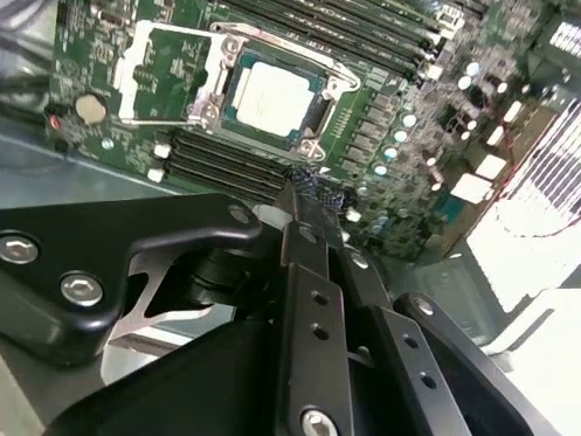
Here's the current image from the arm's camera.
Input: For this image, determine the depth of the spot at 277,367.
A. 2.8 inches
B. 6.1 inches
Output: A.
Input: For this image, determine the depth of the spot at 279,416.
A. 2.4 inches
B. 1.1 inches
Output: A.
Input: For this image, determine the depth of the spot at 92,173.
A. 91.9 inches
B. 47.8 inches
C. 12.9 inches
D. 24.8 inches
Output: C.
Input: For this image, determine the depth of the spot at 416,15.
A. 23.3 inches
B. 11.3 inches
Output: B.
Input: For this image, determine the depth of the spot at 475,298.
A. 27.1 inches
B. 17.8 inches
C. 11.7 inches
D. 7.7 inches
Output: C.
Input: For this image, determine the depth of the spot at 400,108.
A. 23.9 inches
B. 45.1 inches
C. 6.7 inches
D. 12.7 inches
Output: D.
